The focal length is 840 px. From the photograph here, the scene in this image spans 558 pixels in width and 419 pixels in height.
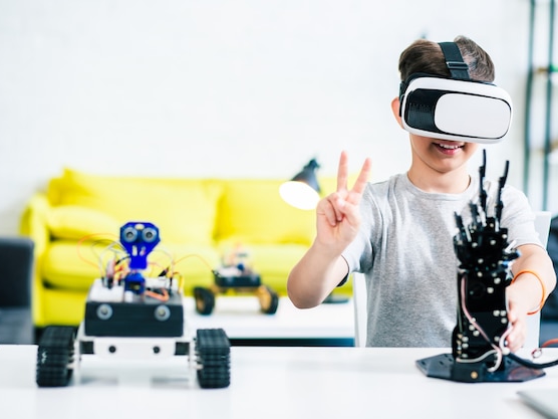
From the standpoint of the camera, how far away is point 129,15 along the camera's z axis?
173 inches

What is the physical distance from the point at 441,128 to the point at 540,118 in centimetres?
391

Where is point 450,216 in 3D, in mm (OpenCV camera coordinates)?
(315, 13, 1543)

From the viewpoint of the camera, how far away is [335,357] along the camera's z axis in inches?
46.1

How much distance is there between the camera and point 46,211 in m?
3.96

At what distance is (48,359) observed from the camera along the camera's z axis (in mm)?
999

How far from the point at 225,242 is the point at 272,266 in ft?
1.27

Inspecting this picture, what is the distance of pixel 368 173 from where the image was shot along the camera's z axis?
120 cm

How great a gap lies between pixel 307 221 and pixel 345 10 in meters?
1.21

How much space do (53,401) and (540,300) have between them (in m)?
0.69

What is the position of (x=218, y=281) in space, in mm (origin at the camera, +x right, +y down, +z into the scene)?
(-208, 248, 2879)

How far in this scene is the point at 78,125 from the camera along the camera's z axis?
173 inches

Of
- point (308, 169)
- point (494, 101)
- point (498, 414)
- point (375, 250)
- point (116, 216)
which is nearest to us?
point (498, 414)

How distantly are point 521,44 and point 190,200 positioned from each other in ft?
6.83

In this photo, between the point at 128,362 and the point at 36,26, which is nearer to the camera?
the point at 128,362

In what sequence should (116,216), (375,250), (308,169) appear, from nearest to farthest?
(375,250) < (308,169) < (116,216)

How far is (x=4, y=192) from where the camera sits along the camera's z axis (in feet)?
14.3

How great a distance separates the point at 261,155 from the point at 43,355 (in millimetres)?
3560

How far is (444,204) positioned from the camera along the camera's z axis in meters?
1.55

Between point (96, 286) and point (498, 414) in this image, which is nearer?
point (498, 414)

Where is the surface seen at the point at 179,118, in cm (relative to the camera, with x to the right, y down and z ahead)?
(-53, -49, 447)

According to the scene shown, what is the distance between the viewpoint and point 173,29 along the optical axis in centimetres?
444
